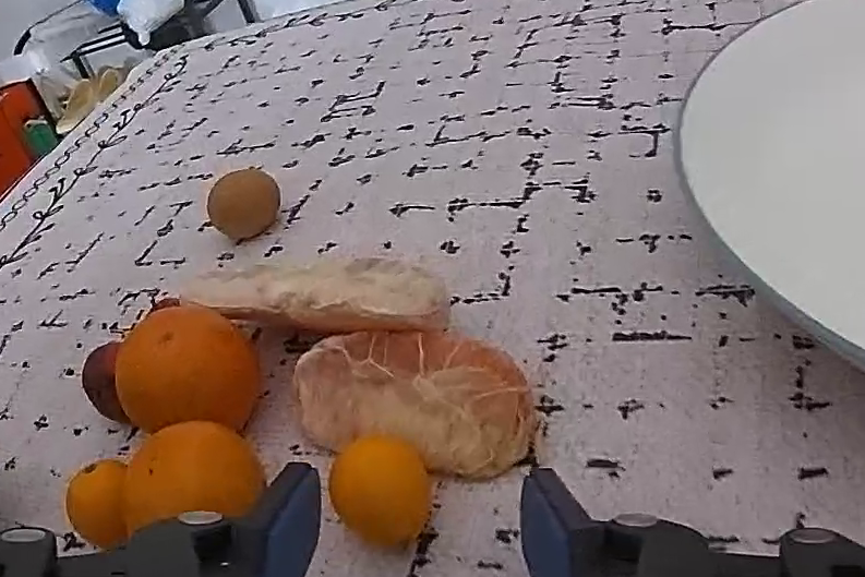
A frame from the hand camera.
the depth move for the small orange fruit seen at (x=380, y=485) to reach the brown round fruit seen at (x=245, y=201), relative to the camera, is farther
To reach the small orange fruit seen at (x=380, y=485), the brown round fruit seen at (x=245, y=201) would have to move horizontally in the image, toward the right.
Vertical direction in the photo, the brown round fruit seen at (x=245, y=201) to the small orange fruit seen at (x=380, y=485): down.
